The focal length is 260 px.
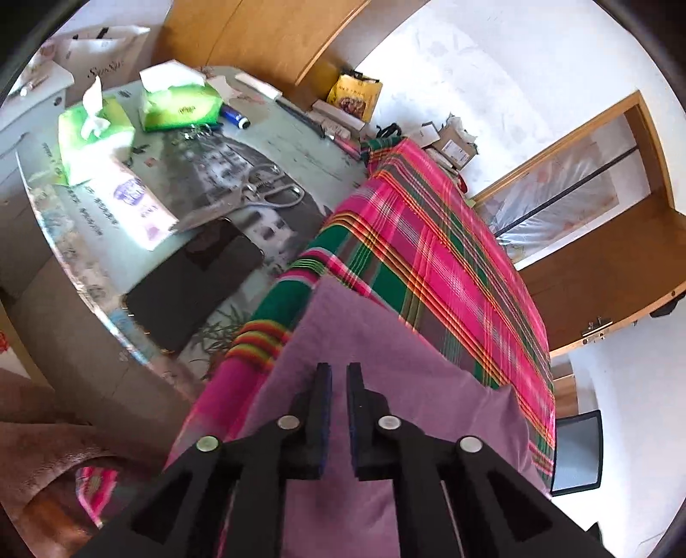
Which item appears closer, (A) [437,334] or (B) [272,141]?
(A) [437,334]

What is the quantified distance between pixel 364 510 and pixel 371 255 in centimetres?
20.5

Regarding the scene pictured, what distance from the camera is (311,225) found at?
383mm

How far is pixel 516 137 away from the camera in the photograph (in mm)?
924

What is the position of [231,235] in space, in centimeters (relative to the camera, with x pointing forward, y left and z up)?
(28.6, 12.9, 7.8)

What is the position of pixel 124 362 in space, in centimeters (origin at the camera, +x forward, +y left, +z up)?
(17.7, 19.8, -5.6)

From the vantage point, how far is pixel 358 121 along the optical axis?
3.326 feet

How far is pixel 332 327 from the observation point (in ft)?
0.48

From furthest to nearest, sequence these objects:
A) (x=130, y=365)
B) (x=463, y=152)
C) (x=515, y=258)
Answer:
(x=515, y=258)
(x=463, y=152)
(x=130, y=365)

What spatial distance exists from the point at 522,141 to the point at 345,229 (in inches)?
54.71

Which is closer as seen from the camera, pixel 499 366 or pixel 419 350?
pixel 419 350

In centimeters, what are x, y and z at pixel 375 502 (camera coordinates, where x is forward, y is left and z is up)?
(13.2, -2.3, -12.8)

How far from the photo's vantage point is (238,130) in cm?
37.2

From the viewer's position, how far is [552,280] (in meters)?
1.34

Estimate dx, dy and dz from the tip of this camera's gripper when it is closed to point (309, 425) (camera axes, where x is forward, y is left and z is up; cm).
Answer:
(-5.3, 1.0, -0.5)

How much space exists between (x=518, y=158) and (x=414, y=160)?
3.598 feet

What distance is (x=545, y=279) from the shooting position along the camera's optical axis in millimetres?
1412

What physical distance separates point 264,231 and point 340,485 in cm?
29.9

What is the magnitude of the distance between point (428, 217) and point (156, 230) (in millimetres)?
353

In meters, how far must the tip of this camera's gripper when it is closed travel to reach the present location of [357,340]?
0.03

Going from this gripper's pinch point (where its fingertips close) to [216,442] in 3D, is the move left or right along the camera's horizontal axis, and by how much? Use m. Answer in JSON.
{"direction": "left", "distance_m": 0.037}

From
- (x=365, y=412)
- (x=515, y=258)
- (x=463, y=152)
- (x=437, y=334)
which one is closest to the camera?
(x=365, y=412)

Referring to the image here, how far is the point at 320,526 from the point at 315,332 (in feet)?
0.38

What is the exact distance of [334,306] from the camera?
0.499 feet

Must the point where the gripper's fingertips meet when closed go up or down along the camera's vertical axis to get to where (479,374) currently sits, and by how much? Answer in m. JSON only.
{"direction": "down", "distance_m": 0.054}

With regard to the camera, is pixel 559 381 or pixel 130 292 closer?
pixel 130 292

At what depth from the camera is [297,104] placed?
2.745ft
